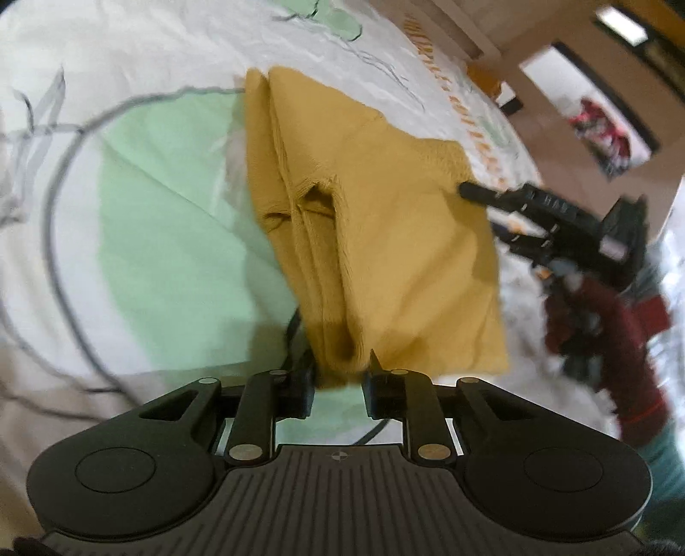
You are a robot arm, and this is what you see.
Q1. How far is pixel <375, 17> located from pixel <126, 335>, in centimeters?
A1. About 88 cm apart.

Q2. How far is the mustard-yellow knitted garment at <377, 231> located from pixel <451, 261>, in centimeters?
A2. About 7 cm apart.

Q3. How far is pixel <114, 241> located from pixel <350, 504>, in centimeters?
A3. About 12 cm apart.

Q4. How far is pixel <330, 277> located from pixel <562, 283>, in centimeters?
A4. About 22 cm apart.

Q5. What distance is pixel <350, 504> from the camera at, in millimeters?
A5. 46 mm, roughly.

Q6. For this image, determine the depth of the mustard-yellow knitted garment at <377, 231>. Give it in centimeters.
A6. About 16 cm.

